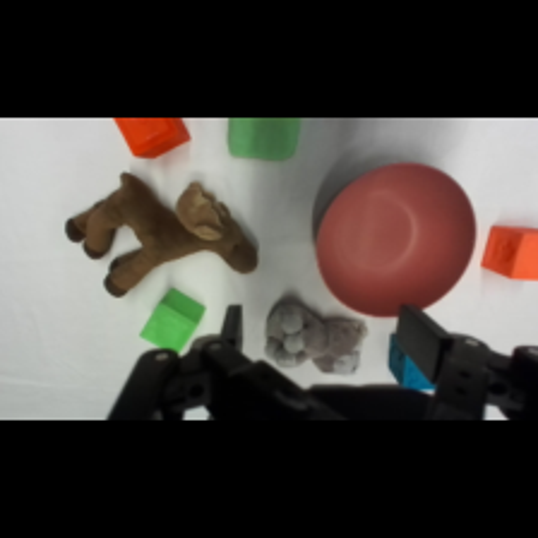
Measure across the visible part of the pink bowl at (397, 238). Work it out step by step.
True size ≈ 17.7 cm
Opposite edges: (395, 164), (395, 315)
Size in pixels = 315 - 164 = 151 px
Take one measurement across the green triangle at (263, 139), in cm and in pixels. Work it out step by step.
True size ≈ 7.5 cm
Opposite edges: (229, 139), (296, 139)
Size in pixels = 296 - 229 = 67 px
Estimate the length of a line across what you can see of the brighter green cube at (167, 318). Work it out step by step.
True size ≈ 5.5 cm
Opposite edges: (154, 309), (190, 333)
Size in pixels = √((190 - 154)² + (333 - 309)²) = 43 px
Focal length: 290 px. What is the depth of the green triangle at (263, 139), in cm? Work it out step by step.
Depth = focal length × true size / size in pixels = 290 × 7.5 / 67 = 32.5 cm
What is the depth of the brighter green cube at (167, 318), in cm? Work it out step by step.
Depth = focal length × true size / size in pixels = 290 × 5.5 / 43 = 37.1 cm
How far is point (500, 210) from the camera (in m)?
0.373
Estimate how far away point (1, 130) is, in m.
0.350
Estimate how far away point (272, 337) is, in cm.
40.5
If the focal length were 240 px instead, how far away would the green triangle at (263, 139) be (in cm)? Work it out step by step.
Depth = focal length × true size / size in pixels = 240 × 7.5 / 67 = 26.9 cm
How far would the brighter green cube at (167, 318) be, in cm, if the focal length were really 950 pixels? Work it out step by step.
Depth = focal length × true size / size in pixels = 950 × 5.5 / 43 = 121.5 cm
